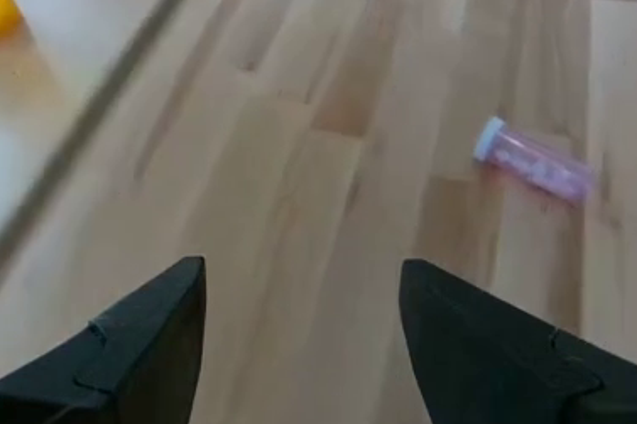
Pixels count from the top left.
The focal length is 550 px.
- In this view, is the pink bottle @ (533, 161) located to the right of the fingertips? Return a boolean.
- True
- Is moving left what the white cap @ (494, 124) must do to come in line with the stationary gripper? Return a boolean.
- True
